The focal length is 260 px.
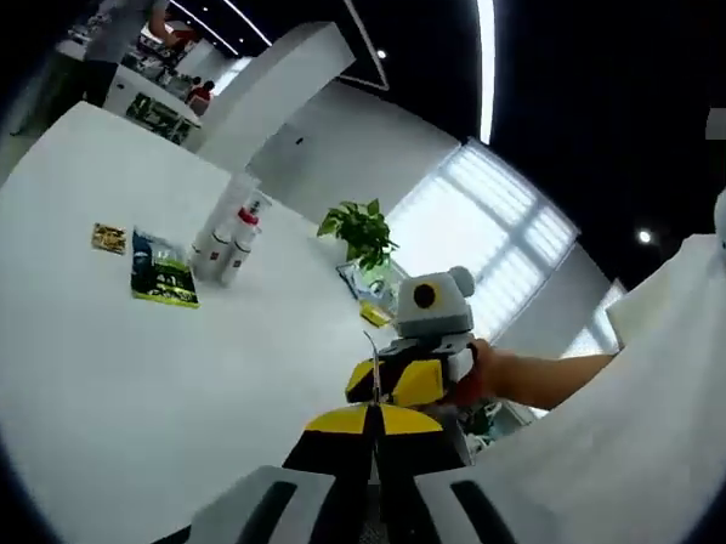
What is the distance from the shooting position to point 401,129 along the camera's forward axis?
284.2cm

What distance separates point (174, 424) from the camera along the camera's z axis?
162mm

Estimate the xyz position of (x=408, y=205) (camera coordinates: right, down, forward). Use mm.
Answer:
(504, -743, 2780)

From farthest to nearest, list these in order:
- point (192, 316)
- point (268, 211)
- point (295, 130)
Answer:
point (295, 130)
point (268, 211)
point (192, 316)

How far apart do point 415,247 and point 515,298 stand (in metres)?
1.198

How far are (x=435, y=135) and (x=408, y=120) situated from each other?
41.4cm

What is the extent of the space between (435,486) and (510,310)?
8.965 feet

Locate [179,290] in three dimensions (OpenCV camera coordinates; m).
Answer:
(-0.273, 0.023, 0.309)

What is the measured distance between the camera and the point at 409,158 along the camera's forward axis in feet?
9.073

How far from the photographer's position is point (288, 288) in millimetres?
638

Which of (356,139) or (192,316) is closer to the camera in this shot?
(192,316)

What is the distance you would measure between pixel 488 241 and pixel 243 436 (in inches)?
107.56

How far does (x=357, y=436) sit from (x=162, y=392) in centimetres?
23.5

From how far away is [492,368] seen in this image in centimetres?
26.6

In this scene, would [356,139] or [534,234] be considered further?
[356,139]

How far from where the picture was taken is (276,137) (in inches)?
129.69

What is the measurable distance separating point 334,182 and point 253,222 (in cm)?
272.9

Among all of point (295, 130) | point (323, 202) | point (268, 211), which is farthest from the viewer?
point (295, 130)

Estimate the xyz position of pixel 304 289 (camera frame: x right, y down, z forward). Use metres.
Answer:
(-0.167, 0.049, 0.717)

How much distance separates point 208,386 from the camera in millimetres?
236

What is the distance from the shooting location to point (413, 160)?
9.033 feet

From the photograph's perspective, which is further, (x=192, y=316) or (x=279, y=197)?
(x=279, y=197)

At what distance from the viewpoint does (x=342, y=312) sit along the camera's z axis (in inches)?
32.13
